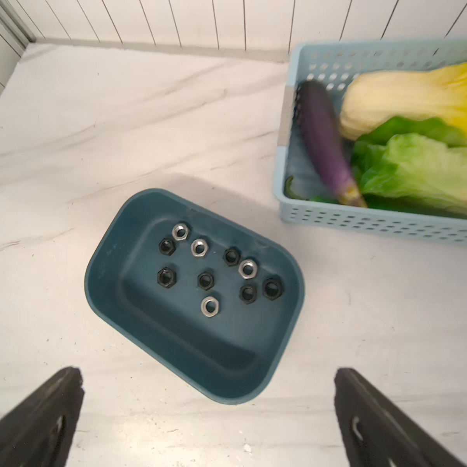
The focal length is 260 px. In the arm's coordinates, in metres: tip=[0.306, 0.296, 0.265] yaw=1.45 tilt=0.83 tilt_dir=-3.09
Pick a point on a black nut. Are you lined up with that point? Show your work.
Black nut: at (167, 274)
Spot straight below the gripper: (245, 351)
Gap right in the image ≈ -0.106 m
Gap up in the image ≈ 0.092 m
Image right, in the arm's axes = (cos(yaw), sin(yaw)) = (cos(1.45), sin(1.45)) = (0.121, 0.993)
Image up, in the arm's axes = (-sin(yaw), cos(yaw)) = (-0.993, 0.121)
Move = gap right * image right + gap up * image up = -0.106 * (0.121, 0.993) + 0.092 * (-0.993, 0.121) = (-0.104, -0.094) m
Target = tip + move = (0.306, 0.296) + (-0.104, -0.094) = (0.202, 0.202) m
Distance to move = sqrt((-0.104)^2 + (-0.094)^2) = 0.140 m
Lined up (within 0.02 m)? 0.140 >= 0.02, so no
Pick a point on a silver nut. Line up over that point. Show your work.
Silver nut: at (247, 268)
Spot straight below the gripper: (245, 351)
Gap right in the image ≈ 0.006 m
Gap up in the image ≈ 0.097 m
Image right, in the arm's axes = (cos(yaw), sin(yaw)) = (cos(1.45), sin(1.45)) = (0.121, 0.993)
Image up, in the arm's axes = (-sin(yaw), cos(yaw)) = (-0.993, 0.121)
Move = gap right * image right + gap up * image up = 0.006 * (0.121, 0.993) + 0.097 * (-0.993, 0.121) = (-0.096, 0.018) m
Target = tip + move = (0.306, 0.296) + (-0.096, 0.018) = (0.210, 0.314) m
Distance to move = sqrt((-0.096)^2 + 0.018^2) = 0.098 m
Lined up to begin with (within 0.02 m)? 0.098 >= 0.02, so no
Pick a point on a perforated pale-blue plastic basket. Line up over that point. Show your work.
Perforated pale-blue plastic basket: at (330, 62)
Spot straight below the gripper: (245, 351)
Gap right in the image ≈ 0.126 m
Gap up in the image ≈ 0.330 m
Image right, in the arm's axes = (cos(yaw), sin(yaw)) = (cos(1.45), sin(1.45)) = (0.121, 0.993)
Image up, in the arm's axes = (-sin(yaw), cos(yaw)) = (-0.993, 0.121)
Move = gap right * image right + gap up * image up = 0.126 * (0.121, 0.993) + 0.330 * (-0.993, 0.121) = (-0.312, 0.165) m
Target = tip + move = (0.306, 0.296) + (-0.312, 0.165) = (-0.006, 0.461) m
Distance to move = sqrt((-0.312)^2 + 0.165^2) = 0.353 m
Lined up to begin with (within 0.02 m)? 0.353 >= 0.02, so no
